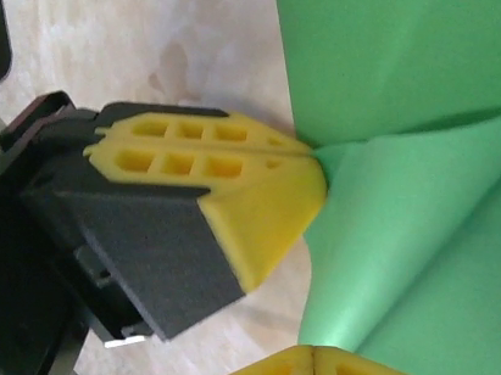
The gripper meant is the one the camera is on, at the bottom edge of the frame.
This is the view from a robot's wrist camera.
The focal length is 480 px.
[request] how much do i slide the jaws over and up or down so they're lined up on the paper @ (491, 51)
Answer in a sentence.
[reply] Shift 3.8 cm to the right and 5.5 cm up.
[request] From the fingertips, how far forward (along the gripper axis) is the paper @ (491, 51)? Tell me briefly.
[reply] 3.4 cm ahead.
